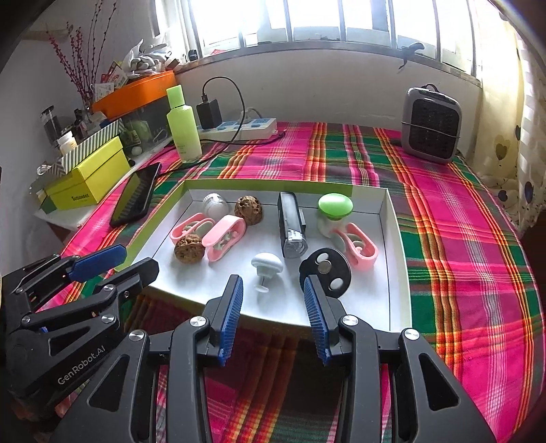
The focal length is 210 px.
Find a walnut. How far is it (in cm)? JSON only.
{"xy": [249, 210], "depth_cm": 20.7}
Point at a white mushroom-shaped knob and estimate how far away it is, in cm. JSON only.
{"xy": [268, 265], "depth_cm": 16.1}
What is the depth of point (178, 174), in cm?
34.5
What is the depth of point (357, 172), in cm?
27.1
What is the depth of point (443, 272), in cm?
14.8
